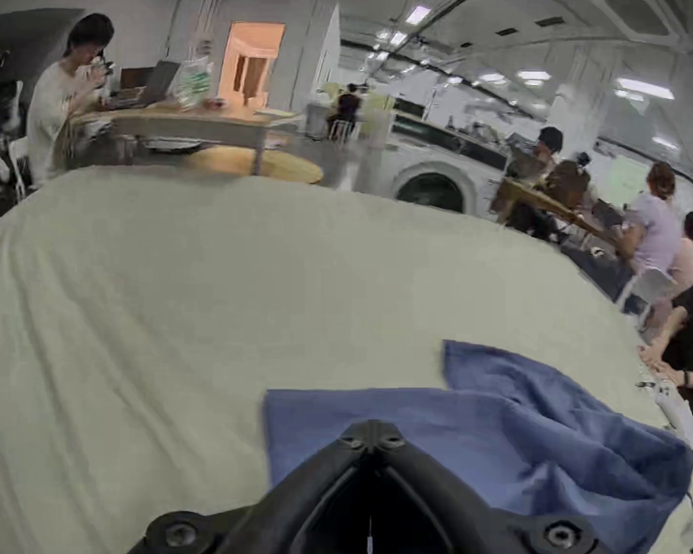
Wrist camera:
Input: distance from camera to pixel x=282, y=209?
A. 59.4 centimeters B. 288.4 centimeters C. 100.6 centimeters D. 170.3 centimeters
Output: A
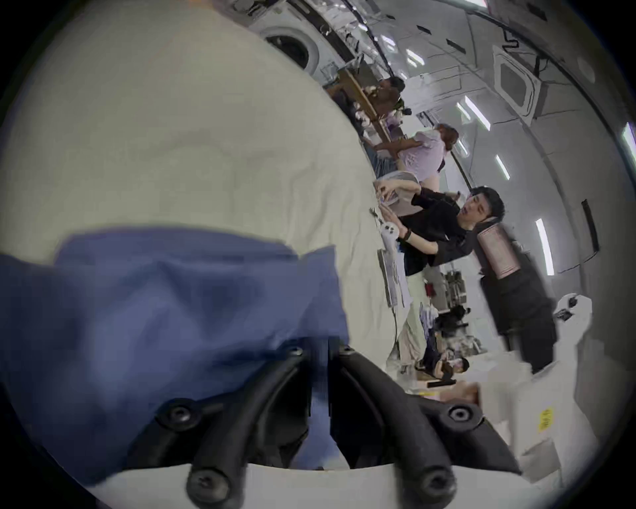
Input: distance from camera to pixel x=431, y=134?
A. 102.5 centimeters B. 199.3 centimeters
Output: A
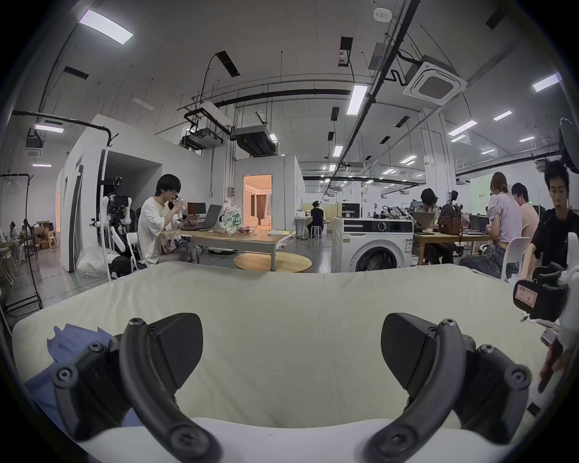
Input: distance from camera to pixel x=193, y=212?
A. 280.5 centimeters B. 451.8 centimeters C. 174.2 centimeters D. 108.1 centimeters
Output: B
